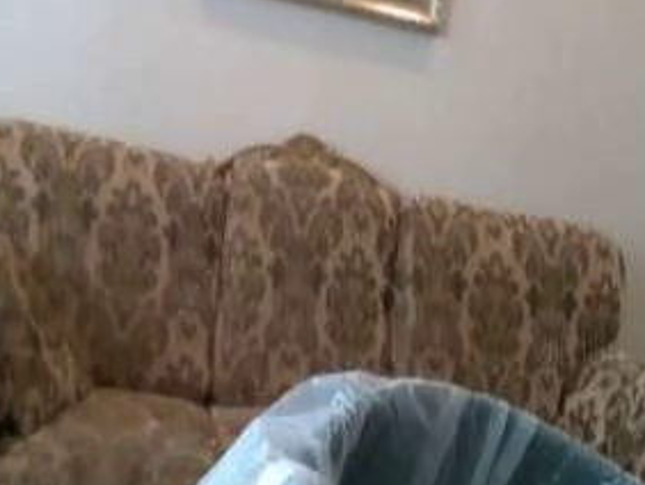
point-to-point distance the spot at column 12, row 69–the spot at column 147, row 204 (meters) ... 0.59
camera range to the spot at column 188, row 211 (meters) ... 2.14
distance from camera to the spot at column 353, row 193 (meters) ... 2.31
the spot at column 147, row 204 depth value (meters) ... 2.10
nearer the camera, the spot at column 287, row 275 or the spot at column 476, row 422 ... spot at column 476, row 422
